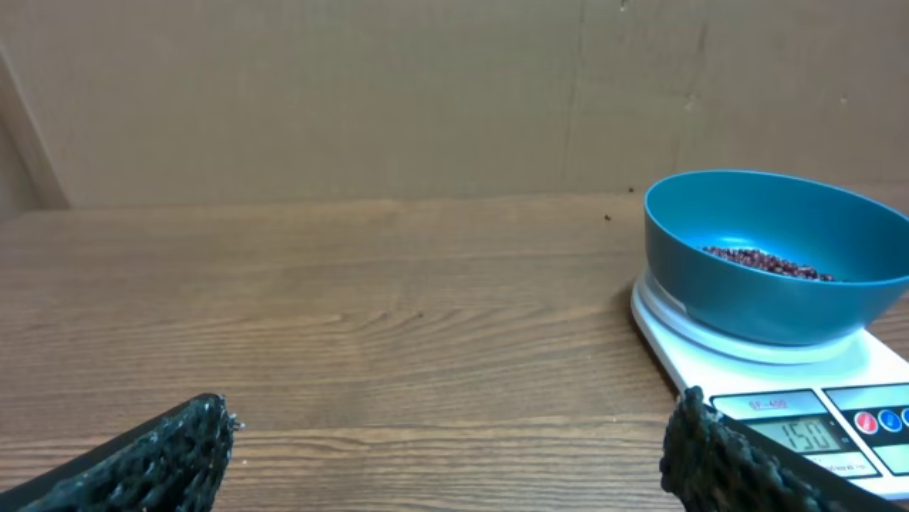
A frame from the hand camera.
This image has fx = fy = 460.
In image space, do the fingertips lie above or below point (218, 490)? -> Above.
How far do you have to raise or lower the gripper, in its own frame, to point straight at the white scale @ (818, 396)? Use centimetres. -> 12.9 down
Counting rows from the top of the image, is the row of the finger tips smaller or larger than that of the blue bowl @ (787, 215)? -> Larger.
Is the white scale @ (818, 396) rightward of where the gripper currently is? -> Yep.
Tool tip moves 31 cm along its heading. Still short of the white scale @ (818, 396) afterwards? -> Nope.
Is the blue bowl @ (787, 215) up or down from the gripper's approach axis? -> down
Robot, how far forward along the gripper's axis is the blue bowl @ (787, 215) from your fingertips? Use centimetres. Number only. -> 28.1
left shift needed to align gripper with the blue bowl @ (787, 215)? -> Nope.
